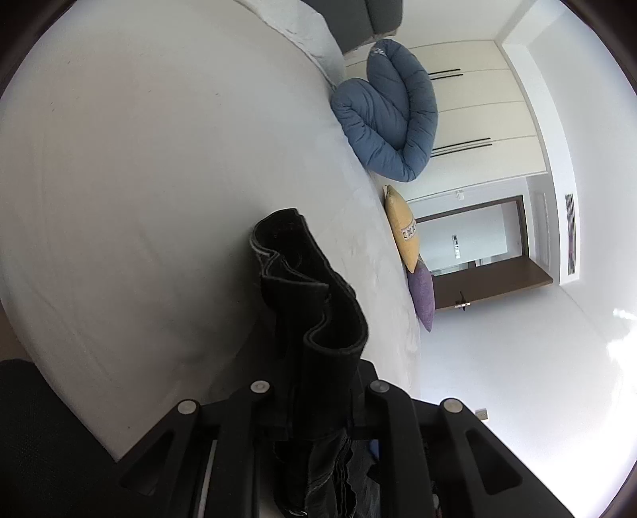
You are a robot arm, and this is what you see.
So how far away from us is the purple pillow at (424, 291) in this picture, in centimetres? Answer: 148.3 cm
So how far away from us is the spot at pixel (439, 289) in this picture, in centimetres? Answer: 314.7 cm
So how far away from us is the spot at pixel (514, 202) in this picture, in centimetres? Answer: 280.3 cm
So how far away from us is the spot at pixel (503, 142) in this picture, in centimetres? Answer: 196.3 cm
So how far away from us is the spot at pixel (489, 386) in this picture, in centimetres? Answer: 181.3 cm
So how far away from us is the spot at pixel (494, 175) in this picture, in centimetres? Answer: 220.9 cm
